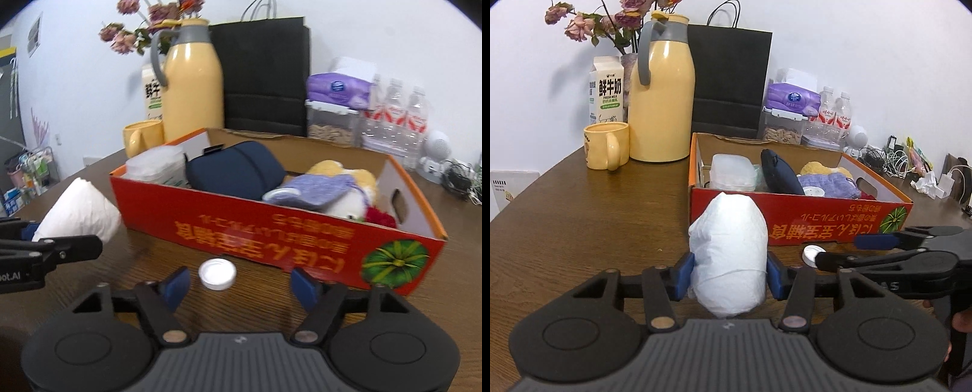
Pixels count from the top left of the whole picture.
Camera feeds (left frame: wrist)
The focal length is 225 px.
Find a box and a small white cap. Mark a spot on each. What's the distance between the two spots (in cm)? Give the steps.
Box: pixel (270, 238), depth ~ 17.7 cm
Small white cap: pixel (217, 273), depth ~ 18.6 cm
Difference in the image plane ~ 5.3 cm
Depth difference = 18.6 - 17.7 = 0.9 cm
Total distance = sqrt(difference in the image plane**2 + depth difference**2) = sqrt(5.3**2 + 0.9**2) = 5.4 cm
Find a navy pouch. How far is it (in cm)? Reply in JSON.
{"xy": [238, 174], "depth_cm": 22.3}
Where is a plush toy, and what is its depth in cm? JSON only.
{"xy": [359, 180], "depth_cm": 23.7}
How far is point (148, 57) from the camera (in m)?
0.62
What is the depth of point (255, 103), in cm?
48.4
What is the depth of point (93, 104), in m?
0.83
